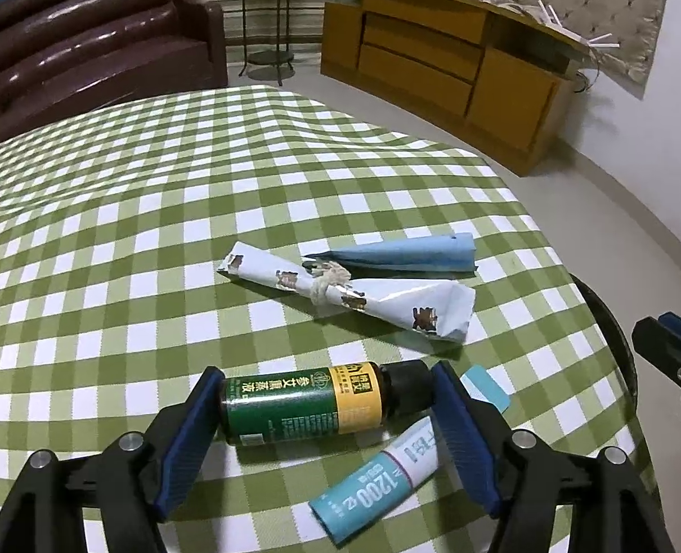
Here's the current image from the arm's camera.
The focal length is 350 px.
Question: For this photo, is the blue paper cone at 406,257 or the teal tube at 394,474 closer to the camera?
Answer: It looks like the teal tube is nearer.

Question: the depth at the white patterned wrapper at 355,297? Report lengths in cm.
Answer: 14 centimetres or so.

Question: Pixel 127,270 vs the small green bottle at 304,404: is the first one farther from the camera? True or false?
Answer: True

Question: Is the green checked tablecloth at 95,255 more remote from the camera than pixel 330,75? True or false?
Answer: False

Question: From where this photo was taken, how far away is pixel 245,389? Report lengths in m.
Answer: Around 0.10 metres.

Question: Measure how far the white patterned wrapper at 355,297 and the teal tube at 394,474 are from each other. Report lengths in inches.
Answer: They're about 3 inches apart.

